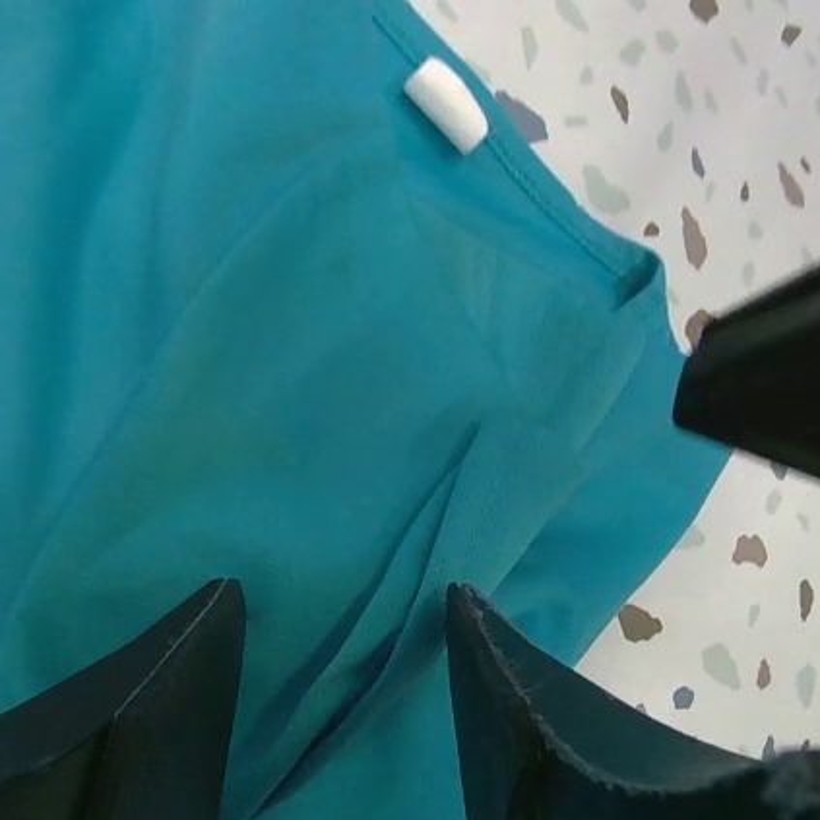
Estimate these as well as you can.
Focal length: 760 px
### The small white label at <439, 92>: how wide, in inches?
0.5 inches

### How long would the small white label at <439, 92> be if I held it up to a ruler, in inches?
1.0 inches

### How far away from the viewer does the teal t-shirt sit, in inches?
6.1 inches

